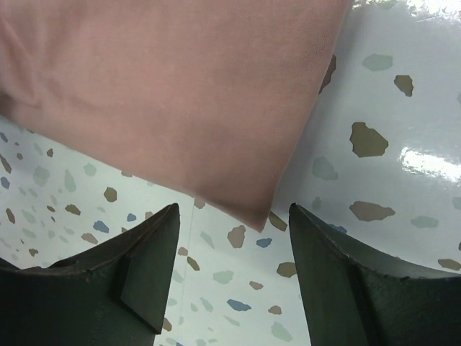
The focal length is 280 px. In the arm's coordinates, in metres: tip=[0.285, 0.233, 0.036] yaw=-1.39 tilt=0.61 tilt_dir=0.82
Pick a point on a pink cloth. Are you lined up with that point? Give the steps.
Pink cloth: at (191, 94)
Where the gripper would land, going straight down: (242, 201)
Error right in the image ≈ -0.028 m
Error up in the image ≈ 0.057 m
Image right, in the arm's axes = (cos(yaw), sin(yaw)) = (cos(-1.39), sin(-1.39)) = (0.180, -0.984)
Image up, in the arm's axes = (-sin(yaw), cos(yaw)) = (0.984, 0.180)
Move = error right × image right + error up × image up = -0.028 × (0.180, -0.984) + 0.057 × (0.984, 0.180) = (0.051, 0.038) m
Target = tip + move = (0.285, 0.233) + (0.051, 0.038) = (0.336, 0.271) m
Length of the move = √(0.051² + 0.038²) = 0.064 m
Lined up (within 0.02 m)? 0.064 ≥ 0.02, so no
